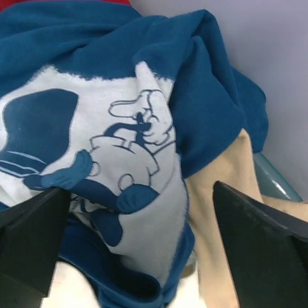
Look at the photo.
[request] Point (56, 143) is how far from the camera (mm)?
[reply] 142
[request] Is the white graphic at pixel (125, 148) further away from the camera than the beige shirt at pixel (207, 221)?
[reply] no
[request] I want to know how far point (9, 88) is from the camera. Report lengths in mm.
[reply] 153
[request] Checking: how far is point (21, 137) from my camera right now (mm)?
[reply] 143
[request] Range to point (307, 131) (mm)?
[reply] 214
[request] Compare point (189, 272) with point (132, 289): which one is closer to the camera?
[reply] point (132, 289)
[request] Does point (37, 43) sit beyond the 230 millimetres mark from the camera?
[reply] no
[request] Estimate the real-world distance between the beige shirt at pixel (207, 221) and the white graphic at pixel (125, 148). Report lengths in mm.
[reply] 95
